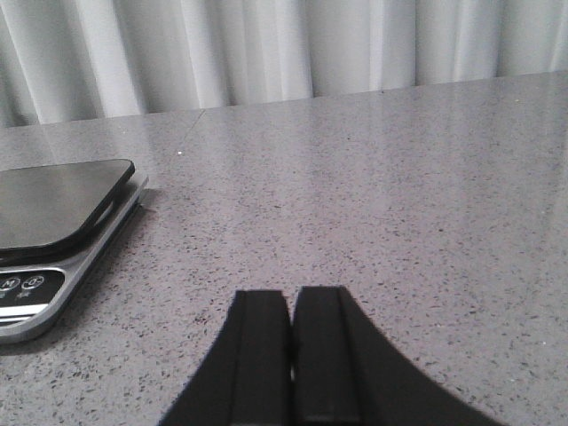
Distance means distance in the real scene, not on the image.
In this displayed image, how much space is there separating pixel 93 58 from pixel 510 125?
22.92 inches

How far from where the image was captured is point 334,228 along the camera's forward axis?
1.044 feet

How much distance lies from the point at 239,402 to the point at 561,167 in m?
0.389

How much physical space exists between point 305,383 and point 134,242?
0.916 ft

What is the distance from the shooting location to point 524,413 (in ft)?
0.577

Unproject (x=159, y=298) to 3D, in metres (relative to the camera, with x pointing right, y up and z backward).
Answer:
(-0.074, -0.058, -0.266)

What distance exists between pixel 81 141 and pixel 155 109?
0.153 m

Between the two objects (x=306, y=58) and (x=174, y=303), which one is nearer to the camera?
(x=174, y=303)

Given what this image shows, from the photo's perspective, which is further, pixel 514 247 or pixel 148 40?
pixel 148 40

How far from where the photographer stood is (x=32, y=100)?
28.47 inches

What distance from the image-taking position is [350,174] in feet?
1.321

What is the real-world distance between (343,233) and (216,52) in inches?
17.85

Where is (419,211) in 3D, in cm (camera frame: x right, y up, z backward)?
(10.3, -0.7, -32.8)

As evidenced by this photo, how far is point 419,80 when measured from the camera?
68.9 centimetres

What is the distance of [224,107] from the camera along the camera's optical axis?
0.679 meters

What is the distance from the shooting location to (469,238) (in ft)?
0.950

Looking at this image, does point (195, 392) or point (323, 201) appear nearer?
point (195, 392)

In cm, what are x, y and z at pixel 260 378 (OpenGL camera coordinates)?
(-0.3, -3.0, -7.4)

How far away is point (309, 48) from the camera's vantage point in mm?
669

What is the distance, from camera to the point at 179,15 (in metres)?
0.649

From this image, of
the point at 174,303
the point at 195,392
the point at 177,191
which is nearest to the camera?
the point at 195,392

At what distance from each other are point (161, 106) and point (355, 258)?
532mm

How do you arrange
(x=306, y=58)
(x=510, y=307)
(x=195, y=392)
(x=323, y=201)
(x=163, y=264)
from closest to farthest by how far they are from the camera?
(x=195, y=392) < (x=510, y=307) < (x=163, y=264) < (x=323, y=201) < (x=306, y=58)
